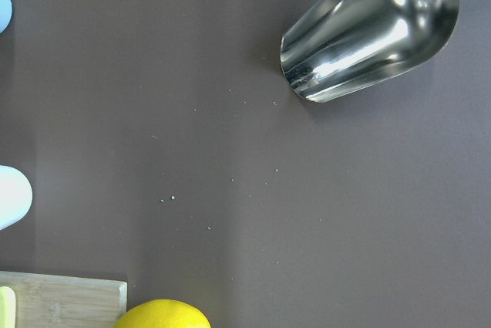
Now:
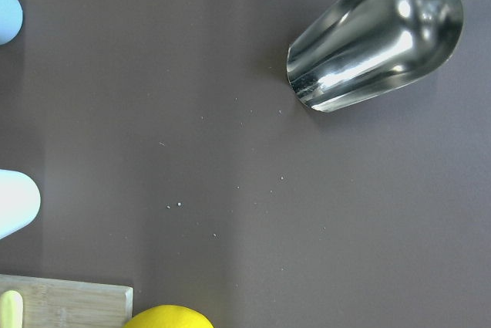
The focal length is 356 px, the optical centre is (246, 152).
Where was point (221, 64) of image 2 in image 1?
[214, 55]
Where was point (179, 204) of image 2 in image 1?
[173, 197]
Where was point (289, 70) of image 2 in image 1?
[283, 60]
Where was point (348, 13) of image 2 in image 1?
[342, 1]
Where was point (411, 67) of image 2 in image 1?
[407, 56]
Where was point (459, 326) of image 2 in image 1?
[456, 318]
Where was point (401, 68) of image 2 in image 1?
[396, 57]
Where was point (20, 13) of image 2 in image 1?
[9, 5]
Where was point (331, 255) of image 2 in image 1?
[327, 248]
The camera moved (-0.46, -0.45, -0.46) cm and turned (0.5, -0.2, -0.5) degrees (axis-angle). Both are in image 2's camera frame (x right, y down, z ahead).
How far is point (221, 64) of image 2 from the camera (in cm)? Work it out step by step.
Same point in image 1: (214, 55)
Lens distortion: small
With the camera's turn undone = (214, 55) rotated by (-0.5, 0.2, 0.5) degrees = (216, 58)
Disparity in y = 58 − 64 = -6 px, too small to triangulate
Depth ≈ 34.4 cm
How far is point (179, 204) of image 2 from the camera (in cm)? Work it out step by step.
Same point in image 1: (173, 197)
Lens distortion: small
With the camera's turn undone = (173, 197) rotated by (-0.5, 0.2, 0.5) degrees = (174, 199)
Disparity in x = 174 − 179 = -5 px, too small to triangulate
Depth ≈ 34.8 cm
